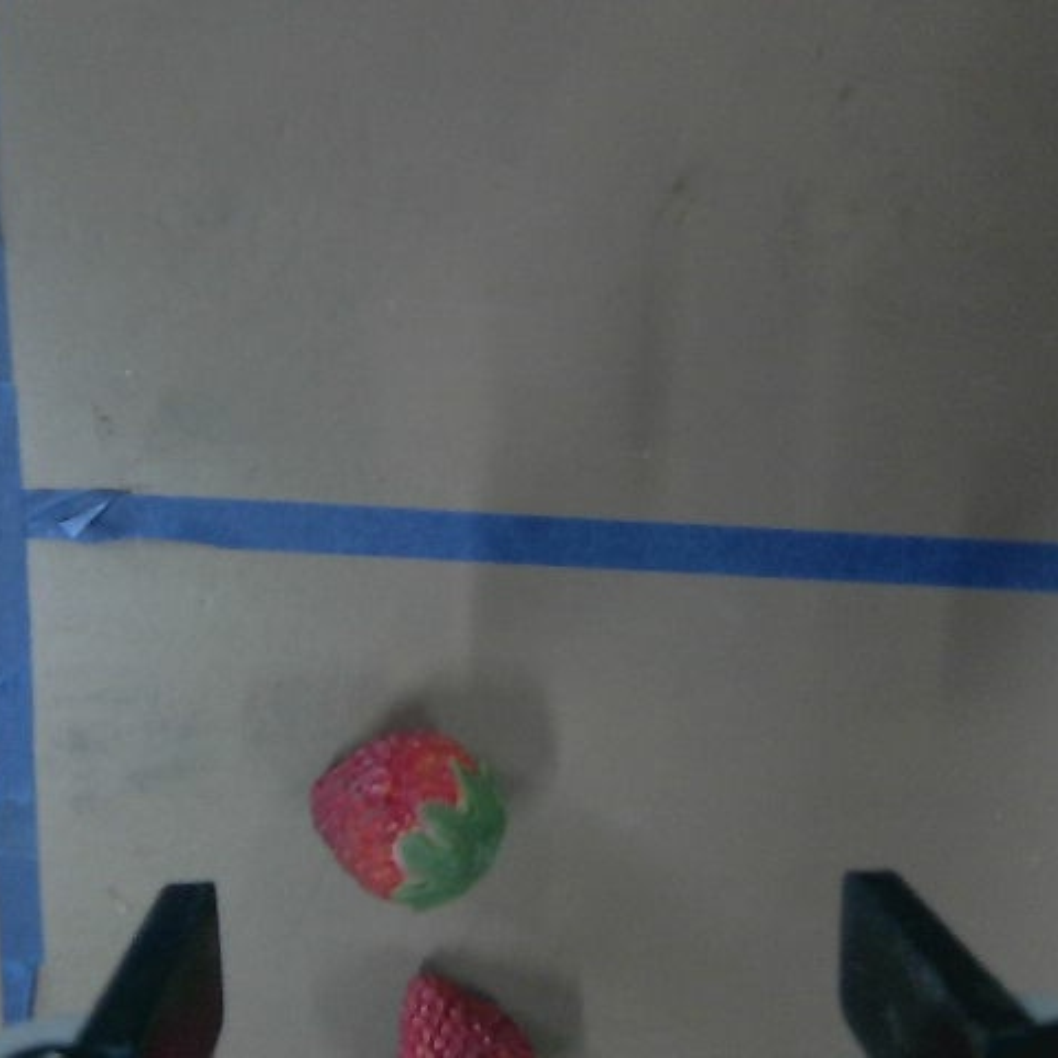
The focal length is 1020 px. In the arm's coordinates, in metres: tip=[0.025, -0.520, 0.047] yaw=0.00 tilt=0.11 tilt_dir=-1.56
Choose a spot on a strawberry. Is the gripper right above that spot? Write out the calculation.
Strawberry: pixel (411, 816)
Where the gripper would land: (512, 800)
Offset right in the picture ≈ -0.019 m
Offset up in the picture ≈ 0.002 m
Picture right, in the arm's axes = (cos(yaw), sin(yaw)) = (cos(0.00), sin(0.00)) = (1.000, 0.000)
Picture up, in the arm's axes = (-sin(yaw), cos(yaw)) = (0.000, 1.000)
Move = offset right × picture right + offset up × picture up = -0.019 × (1.000, 0.000) + 0.002 × (0.000, 1.000) = (-0.019, 0.002) m
New position = tip + move = (0.025, -0.520) + (-0.019, 0.002) = (0.006, -0.518) m
Length of the move = √((-0.019)² + 0.002²) = 0.019 m
Lined up (within 0.02 m)? 0.019 < 0.02, so yes
